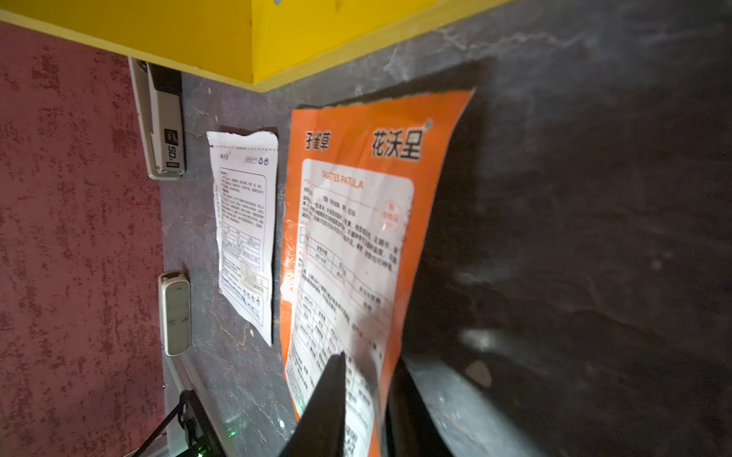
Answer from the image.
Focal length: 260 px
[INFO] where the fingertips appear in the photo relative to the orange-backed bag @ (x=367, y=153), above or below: Below.
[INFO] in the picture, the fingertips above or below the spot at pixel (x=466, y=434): Above.
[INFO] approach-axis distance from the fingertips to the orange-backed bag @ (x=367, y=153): 4.1 cm.
